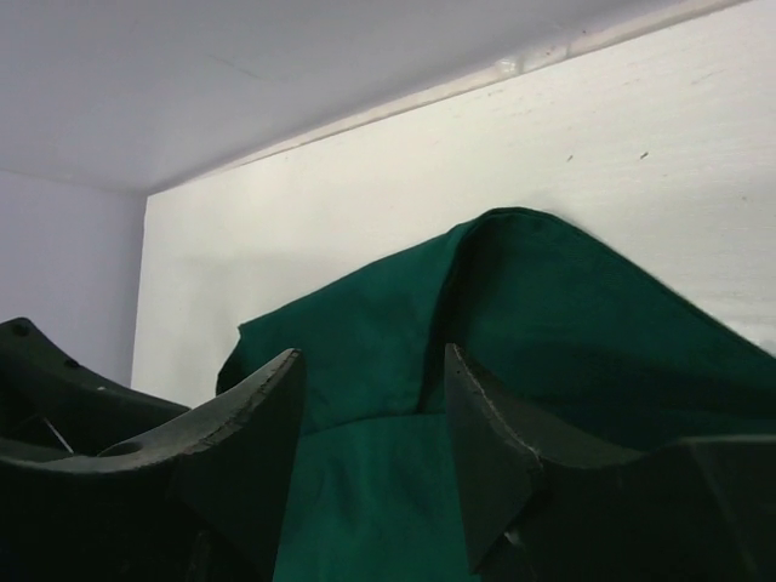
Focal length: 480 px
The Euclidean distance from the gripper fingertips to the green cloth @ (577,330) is 63 mm.
